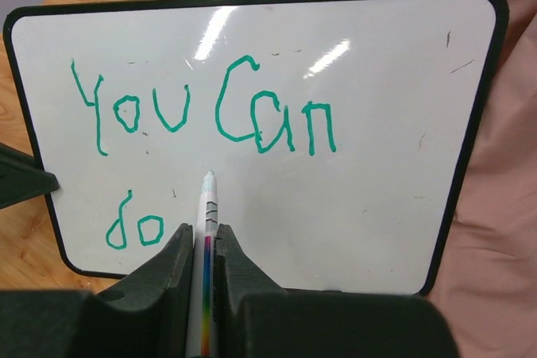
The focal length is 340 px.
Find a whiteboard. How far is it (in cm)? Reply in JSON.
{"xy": [353, 75], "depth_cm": 19.9}
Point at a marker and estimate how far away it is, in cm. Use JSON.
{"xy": [202, 356], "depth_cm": 8.5}
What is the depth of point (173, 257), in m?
0.103
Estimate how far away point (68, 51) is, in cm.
22.1
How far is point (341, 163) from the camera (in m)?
0.222
